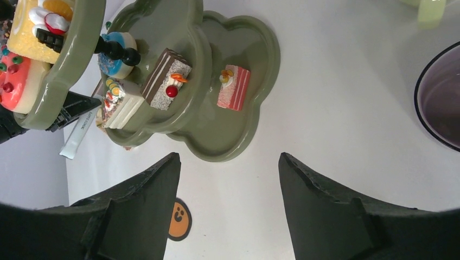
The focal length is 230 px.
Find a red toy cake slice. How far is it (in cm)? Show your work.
Location: (235, 76)
Endpoints: (227, 108), (237, 66)
Apparent span = sqrt((237 - 227)^2 + (108 - 66)^2) = 43 px
True span ≈ 6.4 cm
Distance = focal length * true span / apparent span = 230 * 6.4 / 43 = 34.2 cm
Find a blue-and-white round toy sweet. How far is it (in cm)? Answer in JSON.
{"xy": [114, 67], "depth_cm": 31.9}
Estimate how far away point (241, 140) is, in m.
0.364
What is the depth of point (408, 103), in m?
0.251
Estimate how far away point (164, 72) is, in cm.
25.7
